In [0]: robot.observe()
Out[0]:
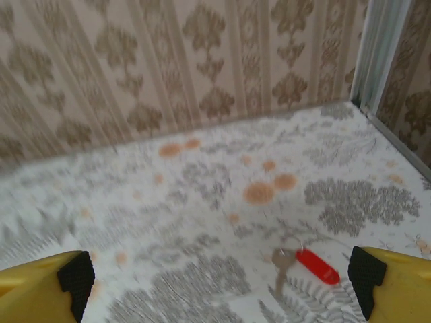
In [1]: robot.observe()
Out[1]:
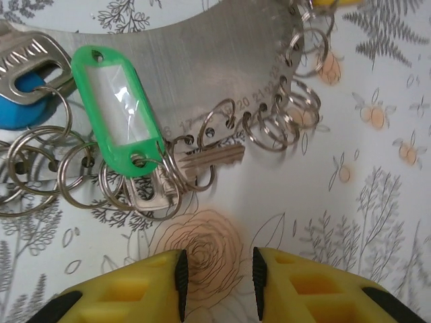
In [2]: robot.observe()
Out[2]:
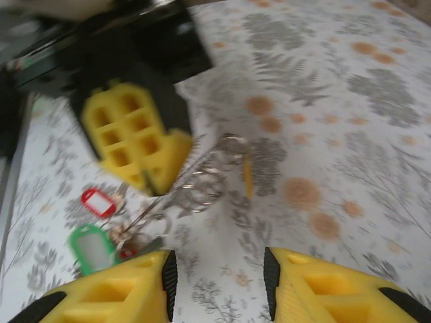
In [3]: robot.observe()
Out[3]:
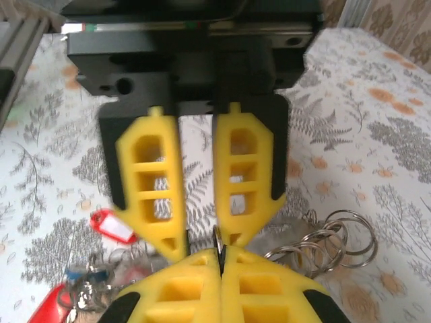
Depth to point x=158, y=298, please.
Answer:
6.3 cm
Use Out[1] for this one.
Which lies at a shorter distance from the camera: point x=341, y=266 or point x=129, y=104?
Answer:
Point x=129, y=104
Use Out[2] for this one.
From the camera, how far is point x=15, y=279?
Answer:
24.4 cm
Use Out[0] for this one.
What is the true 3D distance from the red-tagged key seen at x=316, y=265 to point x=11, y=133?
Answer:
56.4 cm
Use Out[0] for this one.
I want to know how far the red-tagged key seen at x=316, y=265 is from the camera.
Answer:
27.5 cm
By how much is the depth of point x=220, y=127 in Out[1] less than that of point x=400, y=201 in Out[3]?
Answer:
16.7 cm
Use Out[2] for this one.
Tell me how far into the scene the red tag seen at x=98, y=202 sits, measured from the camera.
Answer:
28.7 cm
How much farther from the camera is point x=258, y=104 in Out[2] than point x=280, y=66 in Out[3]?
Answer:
25.9 cm
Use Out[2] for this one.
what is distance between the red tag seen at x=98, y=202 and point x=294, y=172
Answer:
22.2 cm
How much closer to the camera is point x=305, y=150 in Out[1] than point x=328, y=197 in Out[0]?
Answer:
20.8 cm
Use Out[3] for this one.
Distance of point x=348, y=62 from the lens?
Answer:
50.5 cm
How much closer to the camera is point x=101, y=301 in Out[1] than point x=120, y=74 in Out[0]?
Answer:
38.3 cm
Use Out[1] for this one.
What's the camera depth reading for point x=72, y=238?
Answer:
9.1 cm
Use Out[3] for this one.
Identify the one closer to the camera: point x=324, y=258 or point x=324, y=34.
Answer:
Point x=324, y=258
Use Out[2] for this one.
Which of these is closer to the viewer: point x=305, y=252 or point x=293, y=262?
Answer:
Point x=293, y=262
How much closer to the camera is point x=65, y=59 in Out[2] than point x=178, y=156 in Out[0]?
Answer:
30.8 cm
